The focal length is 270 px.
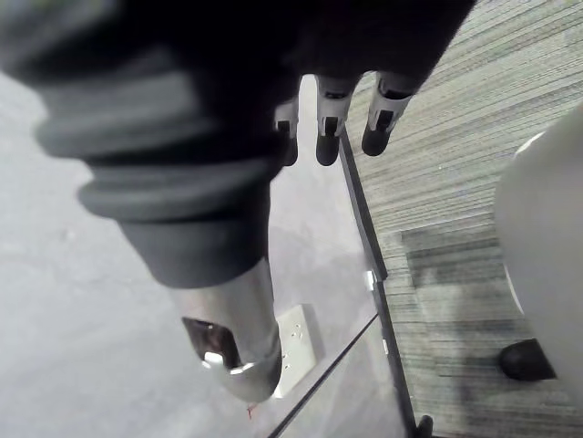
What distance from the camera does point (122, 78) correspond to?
0.135 feet

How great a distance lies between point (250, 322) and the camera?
0.233 ft

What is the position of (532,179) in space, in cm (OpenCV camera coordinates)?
(13.8, -2.7, 15.3)

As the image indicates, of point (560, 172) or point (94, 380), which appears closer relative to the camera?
point (560, 172)

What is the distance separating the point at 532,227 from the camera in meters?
0.15

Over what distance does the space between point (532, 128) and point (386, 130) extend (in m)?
0.54

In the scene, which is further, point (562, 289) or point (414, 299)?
point (414, 299)

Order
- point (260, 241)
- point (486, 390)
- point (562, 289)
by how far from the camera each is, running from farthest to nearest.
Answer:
point (486, 390) > point (562, 289) > point (260, 241)

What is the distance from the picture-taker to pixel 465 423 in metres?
0.56

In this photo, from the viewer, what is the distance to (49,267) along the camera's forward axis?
19.0cm

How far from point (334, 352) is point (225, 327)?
0.47m

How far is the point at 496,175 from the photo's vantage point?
0.52 metres

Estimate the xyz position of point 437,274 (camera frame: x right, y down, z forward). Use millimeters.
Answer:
(323, 97, 584)

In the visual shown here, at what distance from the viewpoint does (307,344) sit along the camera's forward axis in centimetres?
42.0

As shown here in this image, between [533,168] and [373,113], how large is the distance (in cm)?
10.0

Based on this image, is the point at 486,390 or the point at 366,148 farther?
the point at 486,390

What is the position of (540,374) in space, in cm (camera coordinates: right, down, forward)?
(45.8, 26.2, 48.4)

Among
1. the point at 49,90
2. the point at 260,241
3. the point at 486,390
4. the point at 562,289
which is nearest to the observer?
the point at 49,90

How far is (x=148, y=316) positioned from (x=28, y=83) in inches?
9.10

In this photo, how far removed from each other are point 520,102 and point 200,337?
675 mm

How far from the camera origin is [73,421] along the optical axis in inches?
7.11

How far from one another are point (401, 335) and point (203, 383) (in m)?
0.51

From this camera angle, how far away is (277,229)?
42.9 centimetres
